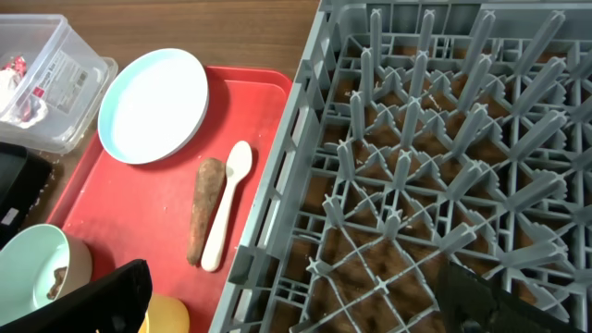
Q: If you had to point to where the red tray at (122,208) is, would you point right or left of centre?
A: Left.
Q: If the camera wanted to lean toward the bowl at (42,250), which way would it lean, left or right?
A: Left.
